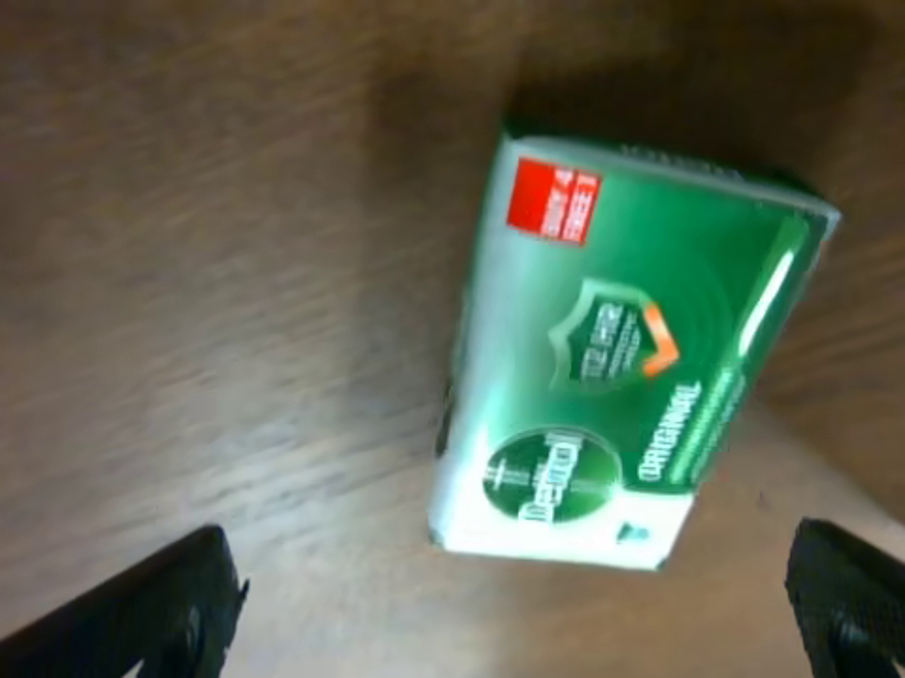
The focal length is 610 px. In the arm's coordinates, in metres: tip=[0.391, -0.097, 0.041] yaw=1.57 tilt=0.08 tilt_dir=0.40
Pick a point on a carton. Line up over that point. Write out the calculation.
Carton: at (623, 358)
Going straight down, the gripper lands at: (514, 456)
Offset right in the image ≈ 0.018 m
Offset up in the image ≈ 0.022 m
Image right, in the arm's axes = (cos(yaw), sin(yaw)) = (cos(1.57), sin(1.57)) = (0.001, 1.000)
Image up, in the arm's axes = (-sin(yaw), cos(yaw)) = (-1.000, 0.001)
Move = offset right × image right + offset up × image up = 0.018 × (0.001, 1.000) + 0.022 × (-1.000, 0.001) = (-0.022, 0.018) m
New position = tip + move = (0.391, -0.097) + (-0.022, 0.018) = (0.369, -0.079) m
Length of the move = √((-0.022)² + 0.018²) = 0.028 m
Lined up before the move (within 0.02 m)? 0.028 ≥ 0.02, so no
